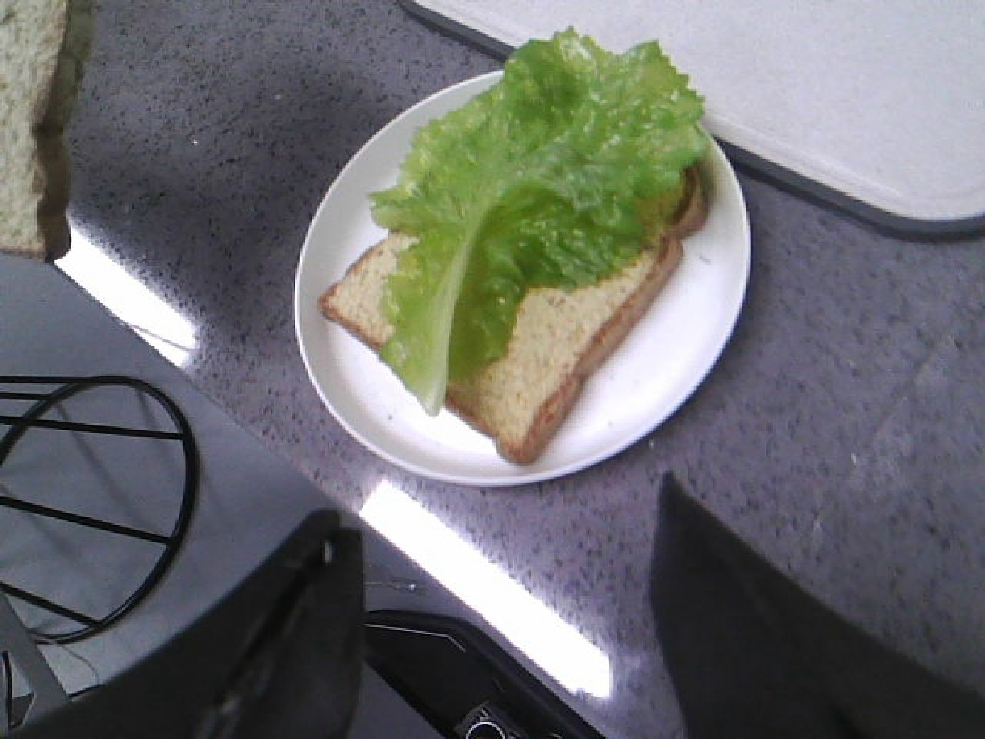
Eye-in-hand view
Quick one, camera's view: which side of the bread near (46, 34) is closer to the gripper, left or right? Right
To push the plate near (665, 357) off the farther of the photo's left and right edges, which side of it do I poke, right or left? Right
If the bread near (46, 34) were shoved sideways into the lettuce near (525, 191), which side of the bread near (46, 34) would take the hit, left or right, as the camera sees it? Right
